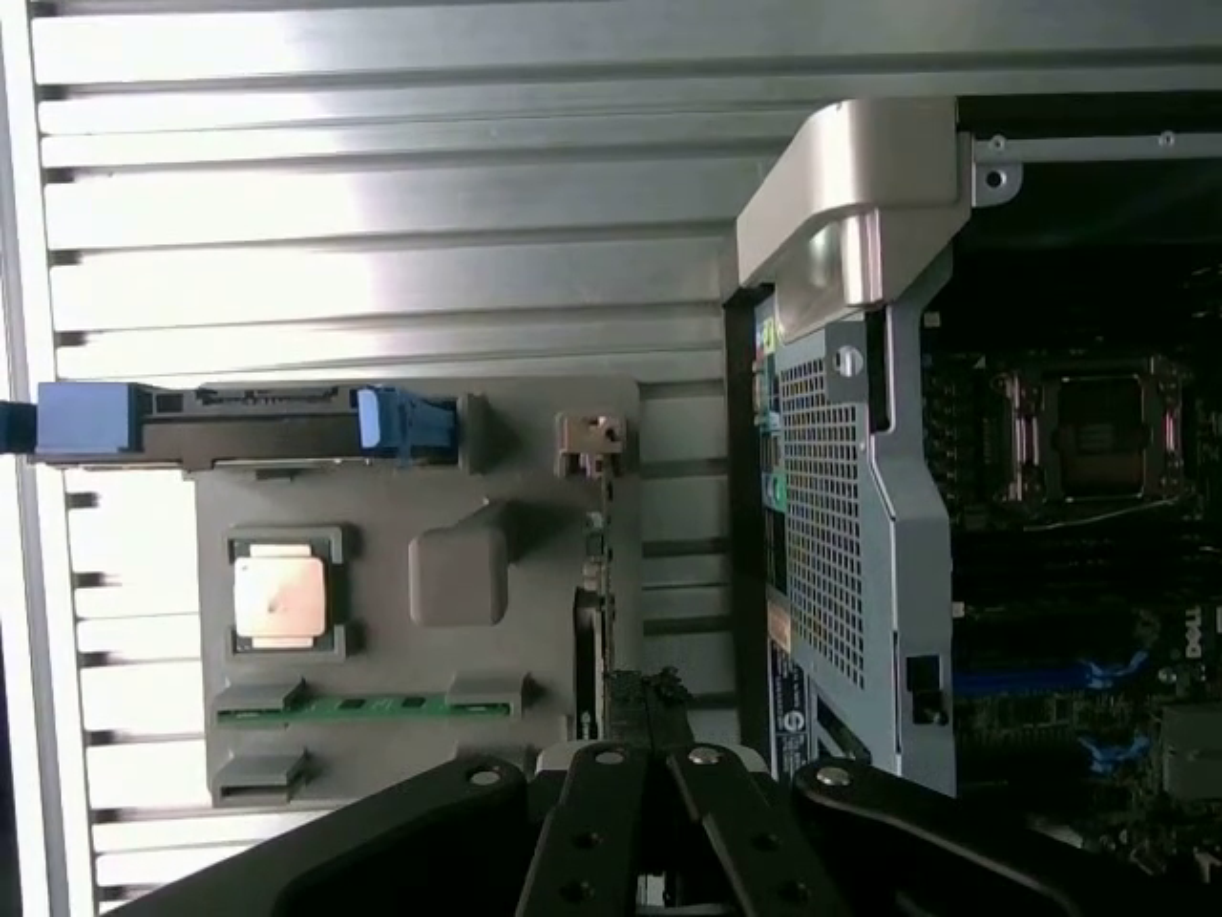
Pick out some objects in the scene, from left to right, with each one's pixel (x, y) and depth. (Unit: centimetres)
computer processor: [289, 591]; 35.4 cm
green RAM module: [312, 709]; 35.1 cm
gray parts tray: [413, 688]; 37.3 cm
metal bracket: [999, 161]; 21.2 cm
black computer motherboard: [1074, 398]; 36.3 cm

